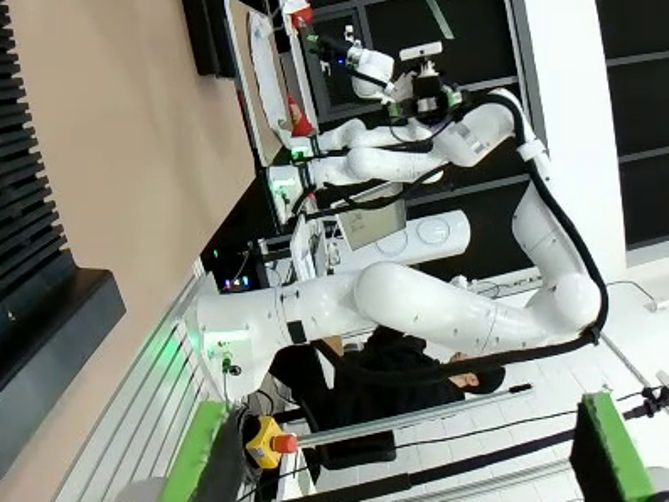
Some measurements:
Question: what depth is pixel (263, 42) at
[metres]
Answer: 2.45

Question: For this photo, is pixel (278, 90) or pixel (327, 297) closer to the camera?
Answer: pixel (327, 297)

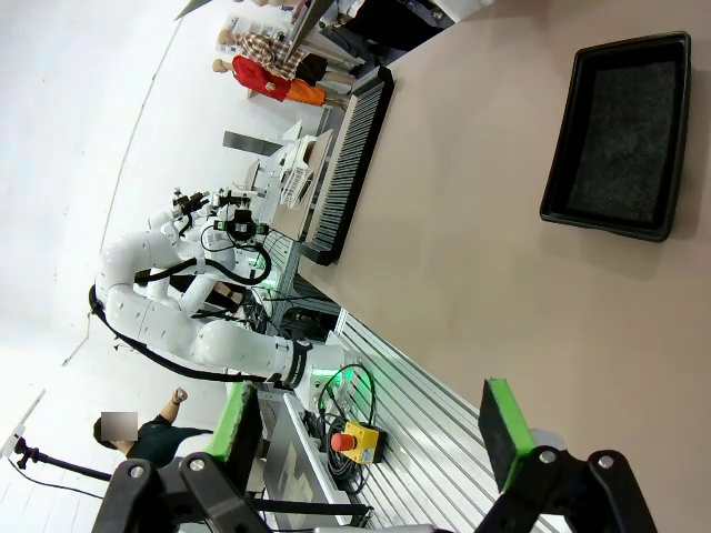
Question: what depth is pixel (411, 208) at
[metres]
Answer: 0.65

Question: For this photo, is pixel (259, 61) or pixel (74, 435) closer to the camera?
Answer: pixel (74, 435)

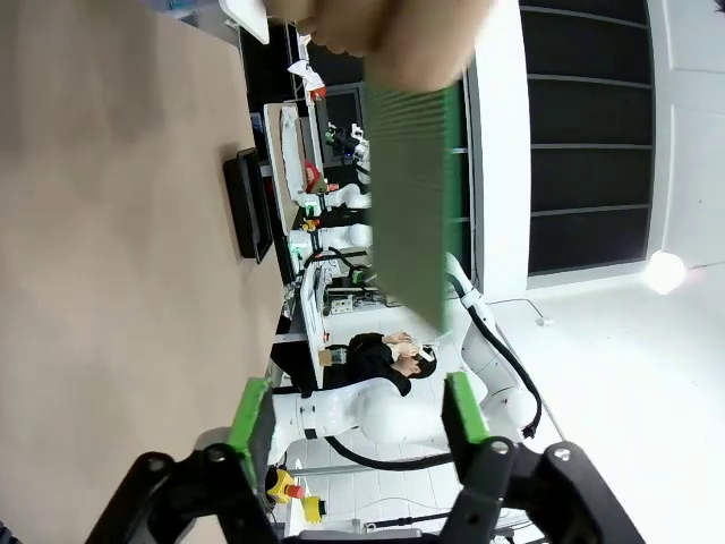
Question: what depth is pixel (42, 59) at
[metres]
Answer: 0.19

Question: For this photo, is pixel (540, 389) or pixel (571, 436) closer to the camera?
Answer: pixel (571, 436)

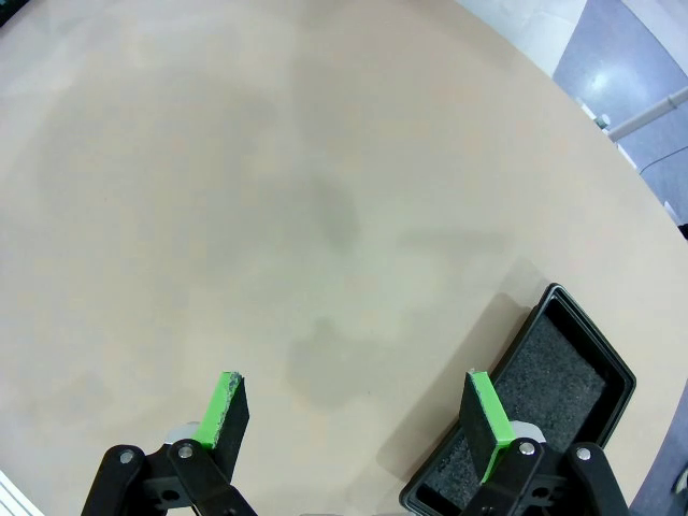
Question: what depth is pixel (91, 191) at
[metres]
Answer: 0.24

